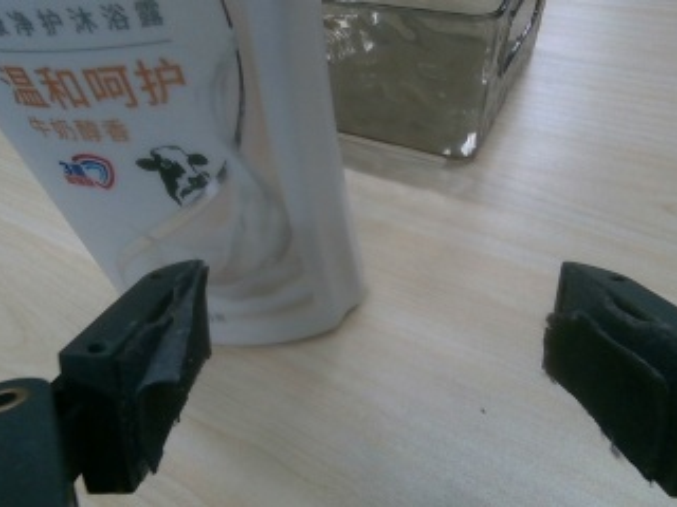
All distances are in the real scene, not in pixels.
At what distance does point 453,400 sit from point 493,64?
5.95 inches

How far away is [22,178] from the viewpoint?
27.4cm

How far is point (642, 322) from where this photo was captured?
7.3cm

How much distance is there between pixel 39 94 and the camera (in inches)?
4.02

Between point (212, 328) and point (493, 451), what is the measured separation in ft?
0.356

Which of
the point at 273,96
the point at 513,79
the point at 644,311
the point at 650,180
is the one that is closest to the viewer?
the point at 644,311

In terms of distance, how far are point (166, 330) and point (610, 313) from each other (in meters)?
0.075

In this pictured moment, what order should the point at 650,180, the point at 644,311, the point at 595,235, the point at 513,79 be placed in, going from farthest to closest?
the point at 513,79 → the point at 650,180 → the point at 595,235 → the point at 644,311

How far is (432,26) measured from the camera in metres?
0.198

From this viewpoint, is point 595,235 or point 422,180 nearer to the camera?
point 595,235

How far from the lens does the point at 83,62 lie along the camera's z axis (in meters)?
0.095

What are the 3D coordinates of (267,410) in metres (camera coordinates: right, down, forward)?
(-0.026, 0.057, 0.167)

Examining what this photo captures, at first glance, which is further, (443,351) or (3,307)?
(3,307)

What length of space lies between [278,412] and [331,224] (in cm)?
7.3

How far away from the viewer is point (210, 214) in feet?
0.417

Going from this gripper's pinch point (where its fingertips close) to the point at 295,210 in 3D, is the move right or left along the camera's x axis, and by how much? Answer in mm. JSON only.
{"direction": "left", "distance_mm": 21}

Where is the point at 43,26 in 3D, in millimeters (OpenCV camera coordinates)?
(-58, -45, 90)

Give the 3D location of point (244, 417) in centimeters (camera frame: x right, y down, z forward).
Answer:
(-3.4, 6.0, 16.7)

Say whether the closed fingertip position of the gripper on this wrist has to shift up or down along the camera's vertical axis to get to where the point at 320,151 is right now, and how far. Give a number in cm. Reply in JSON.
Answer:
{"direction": "up", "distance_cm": 3.4}

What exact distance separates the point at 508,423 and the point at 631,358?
0.314 ft

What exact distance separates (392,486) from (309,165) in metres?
0.105

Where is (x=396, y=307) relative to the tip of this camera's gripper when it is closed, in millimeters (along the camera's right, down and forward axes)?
(16, 16, 80)

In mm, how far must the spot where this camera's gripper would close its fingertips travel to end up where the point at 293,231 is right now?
35

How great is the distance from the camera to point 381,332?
185mm

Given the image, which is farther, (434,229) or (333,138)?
(434,229)

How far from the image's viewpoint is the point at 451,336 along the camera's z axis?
0.181 meters

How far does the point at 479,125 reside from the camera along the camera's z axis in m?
0.233
